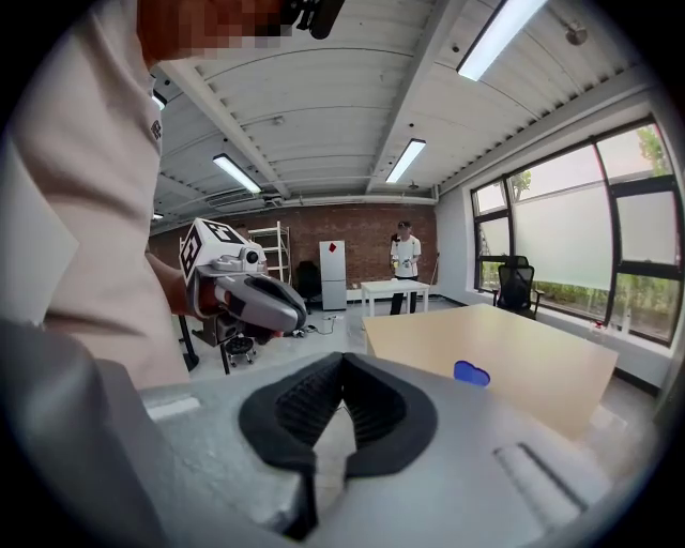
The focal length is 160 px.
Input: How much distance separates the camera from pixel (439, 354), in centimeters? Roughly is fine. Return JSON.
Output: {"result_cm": 56}
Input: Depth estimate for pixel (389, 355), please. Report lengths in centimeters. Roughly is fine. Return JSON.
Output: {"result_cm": 61}
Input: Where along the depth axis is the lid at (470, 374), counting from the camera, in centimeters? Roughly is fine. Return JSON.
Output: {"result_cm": 35}
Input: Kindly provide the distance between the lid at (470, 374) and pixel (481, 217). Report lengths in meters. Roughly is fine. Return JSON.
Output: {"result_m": 3.90}
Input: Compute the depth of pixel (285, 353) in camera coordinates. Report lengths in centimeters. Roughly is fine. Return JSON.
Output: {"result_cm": 193}
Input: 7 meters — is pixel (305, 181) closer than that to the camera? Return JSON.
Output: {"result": true}
